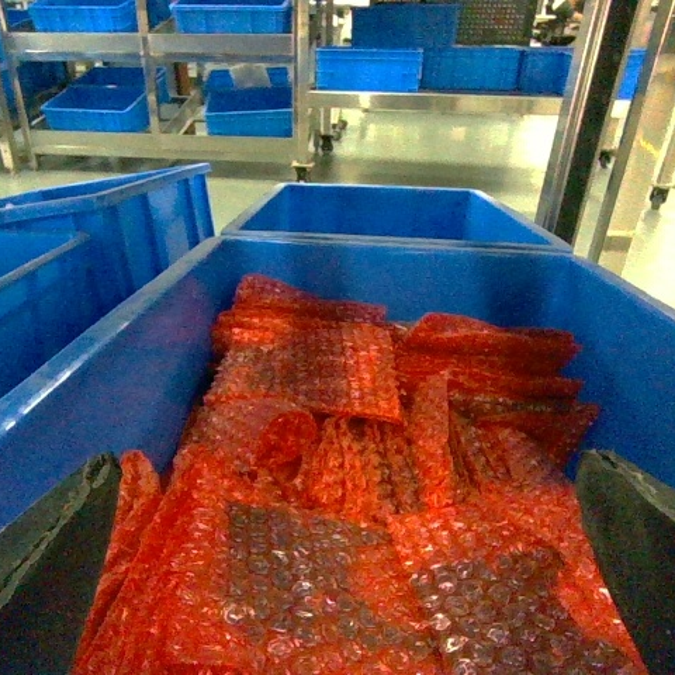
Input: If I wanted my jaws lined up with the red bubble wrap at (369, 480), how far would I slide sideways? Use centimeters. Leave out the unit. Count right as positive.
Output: 3.6
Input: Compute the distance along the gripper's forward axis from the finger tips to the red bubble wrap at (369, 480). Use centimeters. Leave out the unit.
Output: 18.1
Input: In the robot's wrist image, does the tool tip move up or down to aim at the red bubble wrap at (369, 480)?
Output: down
